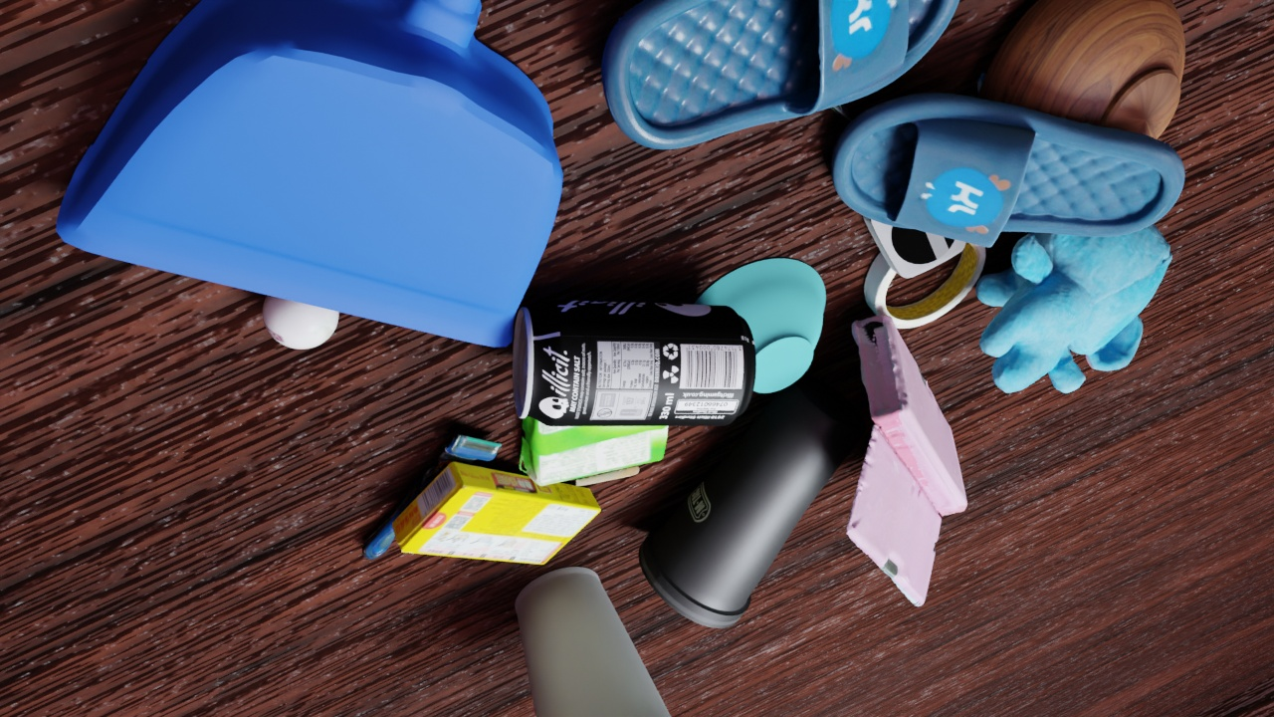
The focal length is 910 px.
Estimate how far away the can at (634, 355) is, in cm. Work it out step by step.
Edge pixels: (512, 362), (755, 362)
Actual size parallel to the image plane ≈ 15.7 cm
Apparent size = 755 - 512 = 243 px
Depth = focal length * actual size / apparent size = 910 * 15.7 / 243 = 58.8 cm
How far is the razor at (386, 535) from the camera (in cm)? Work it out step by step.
Edge pixels: (363, 555), (495, 441)
Actual size parallel to the image plane ≈ 12.7 cm
Apparent size = sqrt((495 - 363)^2 + (555 - 441)^2) = 174 px
Depth = focal length * actual size / apparent size = 910 * 12.7 / 174 = 66.4 cm
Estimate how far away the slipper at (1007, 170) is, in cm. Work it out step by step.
Edge pixels: (840, 141), (1168, 213)
Actual size parallel to the image plane ≈ 21.0 cm
Apparent size = sqrt((1168 - 840)^2 + (213 - 141)^2) = 336 px
Depth = focal length * actual size / apparent size = 910 * 21.0 / 336 = 56.9 cm
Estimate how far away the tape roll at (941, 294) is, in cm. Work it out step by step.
Edge pixels: (863, 289), (979, 276)
Actual size parallel to the image plane ≈ 8.9 cm
Apparent size = sqrt((979 - 863)^2 + (289 - 276)^2) = 117 px
Depth = focal length * actual size / apparent size = 910 * 8.9 / 117 = 69.2 cm
